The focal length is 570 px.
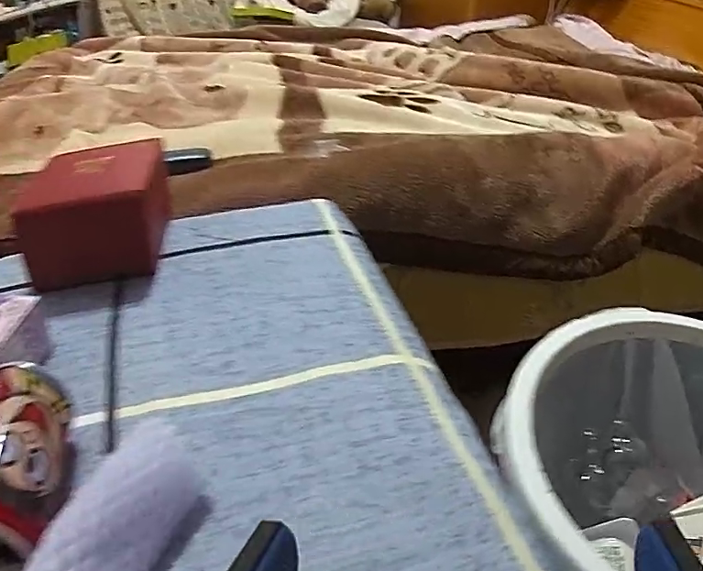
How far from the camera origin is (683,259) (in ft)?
2.535

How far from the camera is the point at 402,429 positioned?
25.3 centimetres

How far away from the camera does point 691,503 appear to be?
0.285 m

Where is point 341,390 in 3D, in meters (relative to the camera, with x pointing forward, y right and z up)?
(0.276, -0.005, -0.052)

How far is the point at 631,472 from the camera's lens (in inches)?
11.29

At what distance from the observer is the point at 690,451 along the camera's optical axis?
34.6cm

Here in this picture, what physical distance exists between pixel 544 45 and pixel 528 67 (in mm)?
560

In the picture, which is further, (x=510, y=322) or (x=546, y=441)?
(x=510, y=322)

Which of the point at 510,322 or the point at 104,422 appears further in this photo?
the point at 510,322

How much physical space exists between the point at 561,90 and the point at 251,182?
2.353 feet

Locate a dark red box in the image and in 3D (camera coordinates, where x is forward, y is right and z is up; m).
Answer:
(96, 226), at (0.344, -0.168, 0.043)

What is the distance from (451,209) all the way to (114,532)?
54.2cm

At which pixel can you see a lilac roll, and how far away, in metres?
(105, 538), 0.177 metres

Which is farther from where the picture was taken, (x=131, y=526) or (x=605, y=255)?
(x=605, y=255)

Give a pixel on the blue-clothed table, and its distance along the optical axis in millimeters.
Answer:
[325, 483], 229 millimeters

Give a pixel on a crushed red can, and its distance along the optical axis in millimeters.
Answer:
(9, 465), 184 millimeters

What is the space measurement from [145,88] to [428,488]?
3.182 feet

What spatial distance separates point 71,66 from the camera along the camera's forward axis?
4.229 ft

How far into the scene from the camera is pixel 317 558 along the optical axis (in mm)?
198

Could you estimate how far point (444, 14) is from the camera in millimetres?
2131

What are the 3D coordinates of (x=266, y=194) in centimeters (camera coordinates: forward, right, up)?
(60.9, -9.5, 10.0)

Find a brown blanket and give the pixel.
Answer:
(380, 135)
